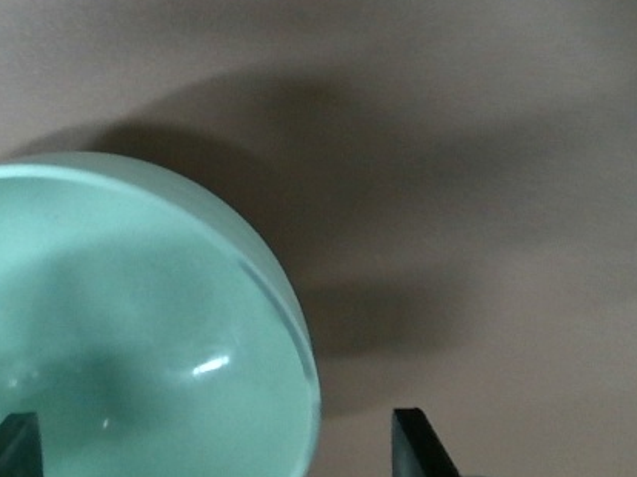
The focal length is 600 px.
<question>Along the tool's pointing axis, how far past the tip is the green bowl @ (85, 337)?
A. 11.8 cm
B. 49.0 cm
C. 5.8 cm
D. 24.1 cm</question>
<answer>C</answer>
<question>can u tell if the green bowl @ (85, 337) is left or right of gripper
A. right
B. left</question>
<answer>B</answer>
